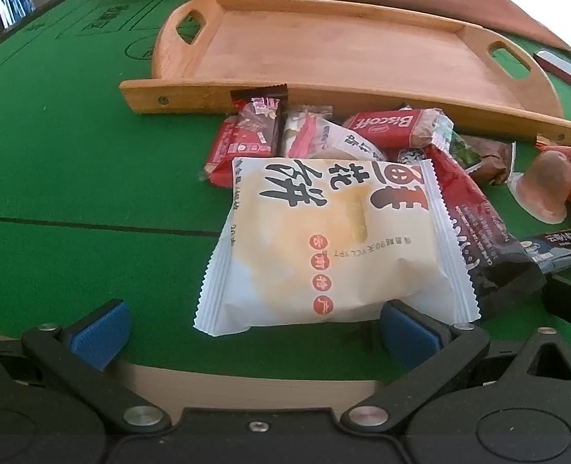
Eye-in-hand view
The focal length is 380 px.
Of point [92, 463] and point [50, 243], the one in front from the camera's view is point [92, 463].
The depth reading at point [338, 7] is 41.5 cm.
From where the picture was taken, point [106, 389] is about 6.6 cm away.
